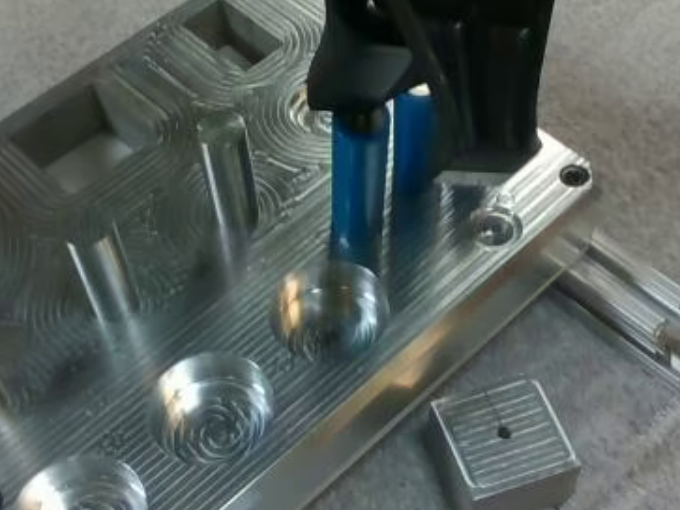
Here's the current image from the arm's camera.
between the spot at pixel column 351, row 124 and the spot at pixel column 102, row 64 which is further from camera
Answer in JSON.
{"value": "spot at pixel column 102, row 64"}
how far between the spot at pixel column 87, row 38 and the spot at pixel column 238, row 156
Measure in inches. Answer in JSON.
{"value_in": 8.0}
Which is farther away in this picture, the spot at pixel column 238, row 156 or the spot at pixel column 87, row 38? Answer in JSON.
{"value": "spot at pixel column 87, row 38"}
depth of the spot at pixel column 362, row 229
Measure in inches. Answer in JSON.
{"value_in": 15.5}
What's the length of the vector from the spot at pixel column 635, row 327 to the spot at pixel column 362, row 229 (inches)? Answer in JSON.
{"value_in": 4.3}
